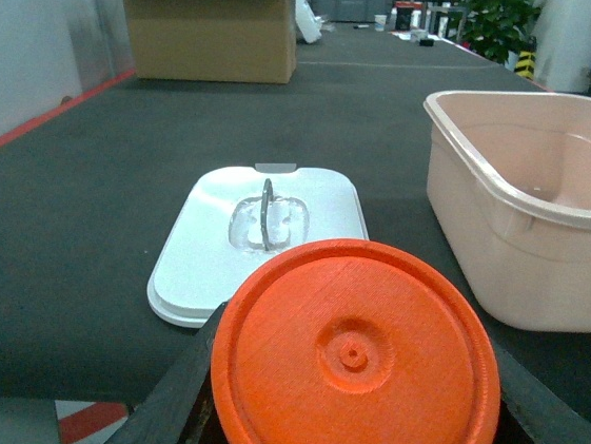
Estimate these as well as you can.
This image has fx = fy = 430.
Question: Length of the straight line joining the capacitor seen at (355, 356) and the surface at (231, 148), in inches?
Answer: 29.8 in

Question: At what distance from the camera does the capacitor seen at (355, 356) appear, in inches?
Answer: 2.6 in

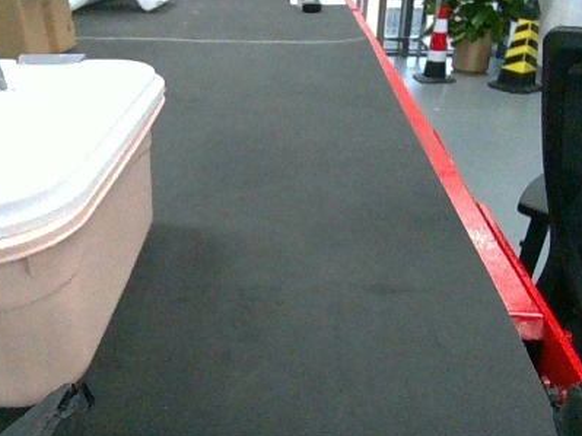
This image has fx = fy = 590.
Question: Length of the straight line joining the surface at (495, 260) and the surface at (133, 398), in inches?
Answer: 14.5 in

Question: At what distance from the camera does the surface at (404, 134) appear, in inches?
Answer: 35.8 in

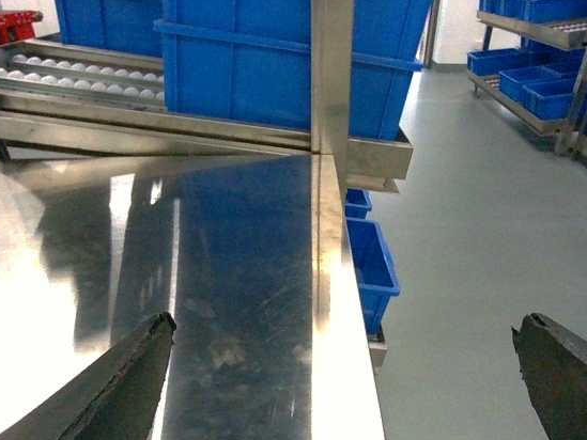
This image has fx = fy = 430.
Question: Length of the straight line joining the surface at (371, 155) and the surface at (138, 402), in inches?
Answer: 30.3 in

Question: At what distance from the camera does the surface at (103, 343) appear, in inches?
Answer: 14.6 in

